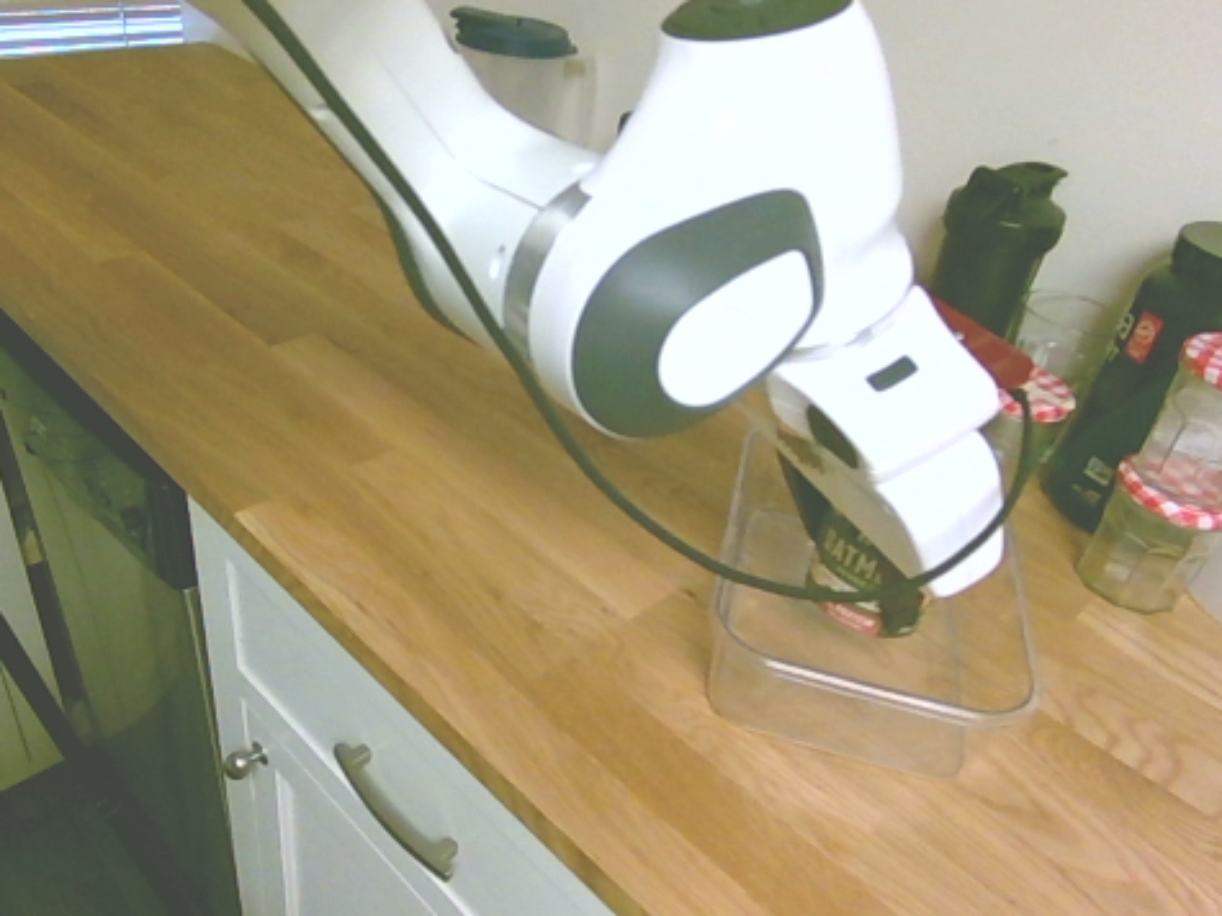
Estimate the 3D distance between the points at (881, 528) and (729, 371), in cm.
15.4
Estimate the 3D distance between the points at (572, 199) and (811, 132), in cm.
8.8
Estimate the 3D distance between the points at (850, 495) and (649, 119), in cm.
22.1
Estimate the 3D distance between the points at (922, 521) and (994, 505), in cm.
3.4
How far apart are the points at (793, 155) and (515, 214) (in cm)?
10.5
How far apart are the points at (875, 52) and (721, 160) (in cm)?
7.1
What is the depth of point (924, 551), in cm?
43.3
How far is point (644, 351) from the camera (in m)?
0.352
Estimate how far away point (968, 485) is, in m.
0.420
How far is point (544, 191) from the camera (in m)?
0.389
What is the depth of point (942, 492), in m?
0.420
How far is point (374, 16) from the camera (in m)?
0.363
